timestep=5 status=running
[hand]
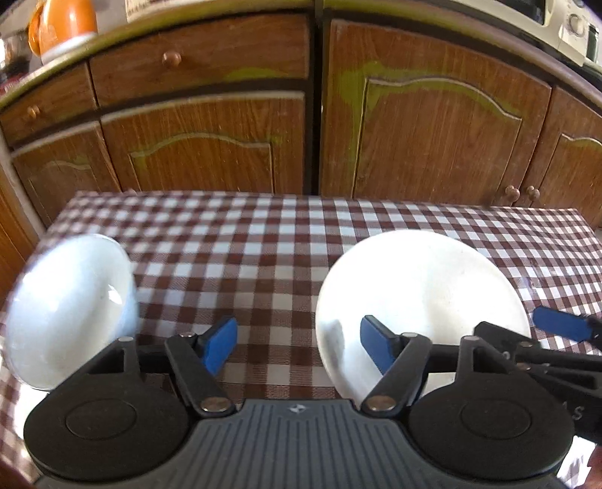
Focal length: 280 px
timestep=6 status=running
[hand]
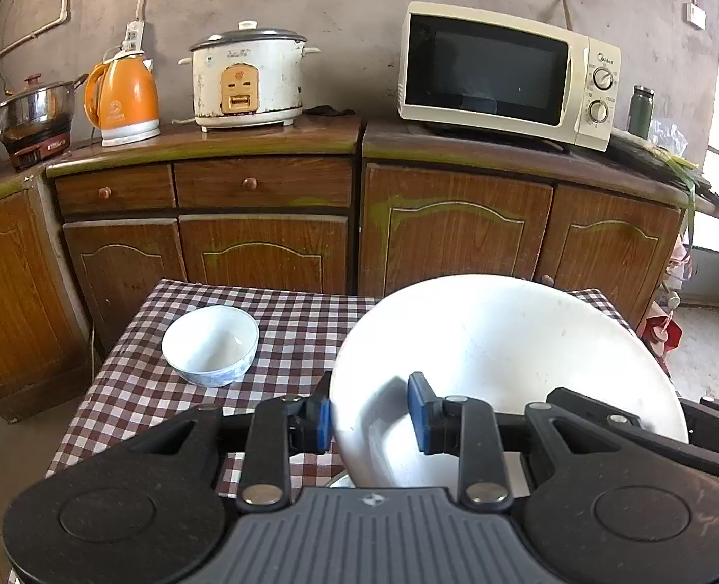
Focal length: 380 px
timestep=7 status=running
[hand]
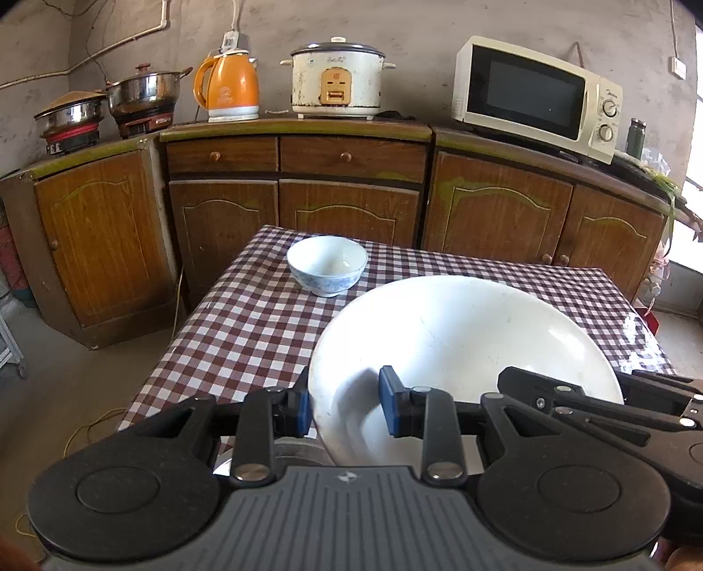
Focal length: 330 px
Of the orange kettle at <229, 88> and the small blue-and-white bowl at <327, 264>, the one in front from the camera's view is the small blue-and-white bowl.
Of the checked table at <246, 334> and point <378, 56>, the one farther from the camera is point <378, 56>.
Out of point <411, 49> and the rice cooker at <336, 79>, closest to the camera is the rice cooker at <336, 79>.
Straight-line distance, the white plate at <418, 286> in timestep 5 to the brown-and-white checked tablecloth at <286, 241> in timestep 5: 13 cm.
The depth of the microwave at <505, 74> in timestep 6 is 61 cm.
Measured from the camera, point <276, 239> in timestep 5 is 27 cm away.
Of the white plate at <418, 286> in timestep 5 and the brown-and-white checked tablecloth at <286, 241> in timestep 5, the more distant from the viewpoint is the brown-and-white checked tablecloth.
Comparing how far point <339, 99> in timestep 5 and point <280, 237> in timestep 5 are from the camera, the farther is point <339, 99> in timestep 5.
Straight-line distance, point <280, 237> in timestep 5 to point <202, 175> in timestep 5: 30 cm.
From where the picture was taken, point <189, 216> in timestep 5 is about 30 cm away.
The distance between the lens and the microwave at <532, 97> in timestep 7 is 61 cm.
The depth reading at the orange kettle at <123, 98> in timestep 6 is 69 cm.
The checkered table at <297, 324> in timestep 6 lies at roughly 58 cm from the camera.
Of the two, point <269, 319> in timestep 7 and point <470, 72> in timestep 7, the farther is point <470, 72> in timestep 7.
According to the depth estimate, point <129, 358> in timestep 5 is 7 cm from the camera.
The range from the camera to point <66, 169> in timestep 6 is 65 cm.
